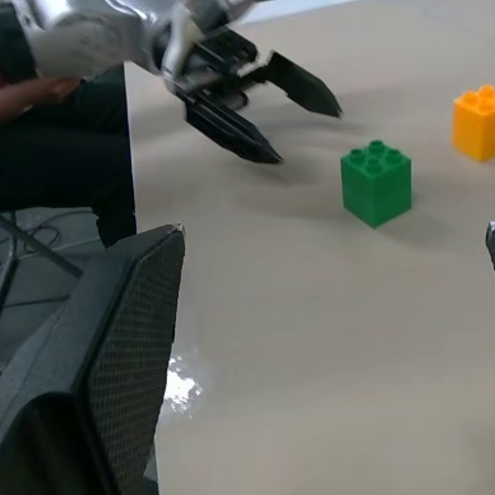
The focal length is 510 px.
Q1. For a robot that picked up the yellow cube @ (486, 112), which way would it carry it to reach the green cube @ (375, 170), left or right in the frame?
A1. left

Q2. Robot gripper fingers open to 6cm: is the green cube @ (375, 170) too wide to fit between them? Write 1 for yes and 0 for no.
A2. 0

